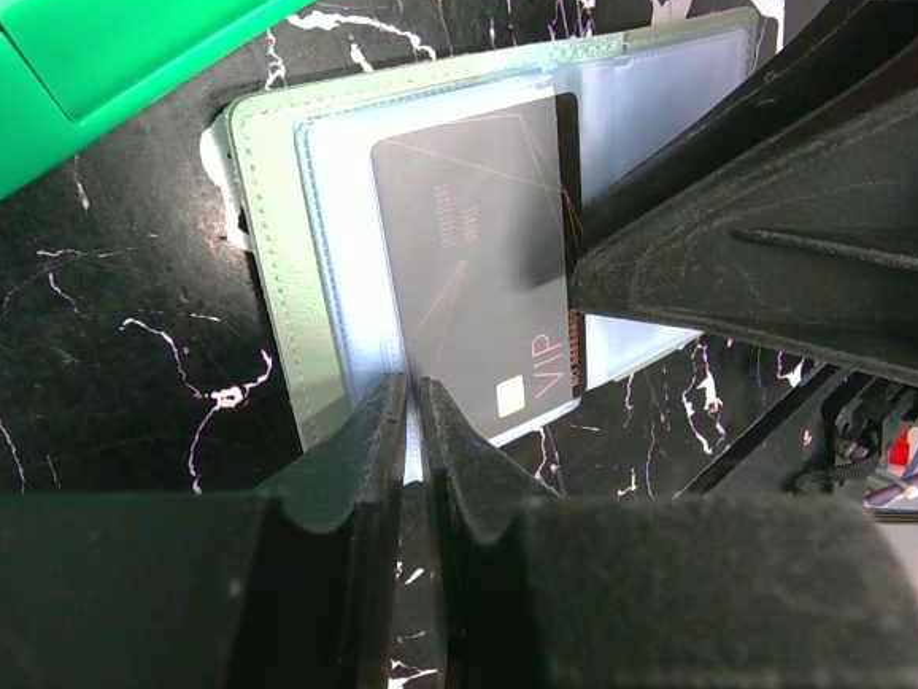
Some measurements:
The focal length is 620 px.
[request] With the camera held level facing south, which way from centre lies the card holder at 300,140, west or east?
[reply] east
[request] Laying a cloth over one half of the frame, right or left, which half leaves the part of the card holder at 300,140 covered?
[reply] left
